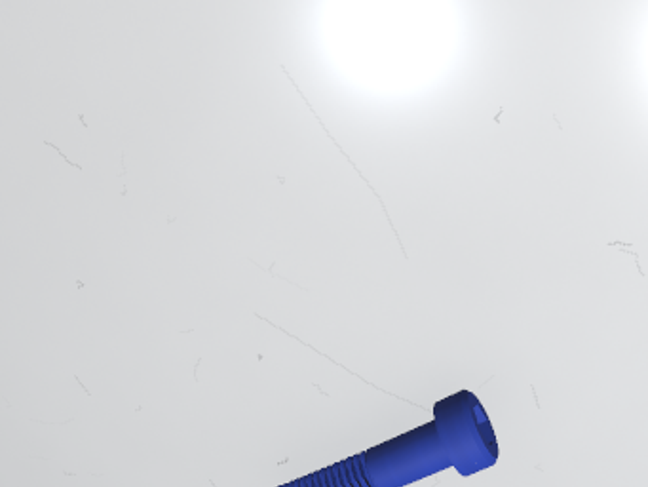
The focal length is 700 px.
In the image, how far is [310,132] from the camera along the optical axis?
0.455 ft

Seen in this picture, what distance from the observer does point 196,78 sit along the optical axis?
0.447 ft

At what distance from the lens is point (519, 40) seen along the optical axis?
127 millimetres

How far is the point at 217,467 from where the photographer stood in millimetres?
178

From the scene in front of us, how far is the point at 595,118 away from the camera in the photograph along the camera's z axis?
5.18 inches

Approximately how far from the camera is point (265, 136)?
140 millimetres

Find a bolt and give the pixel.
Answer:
(394, 463)

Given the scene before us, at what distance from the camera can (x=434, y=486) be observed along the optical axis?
17.3 centimetres
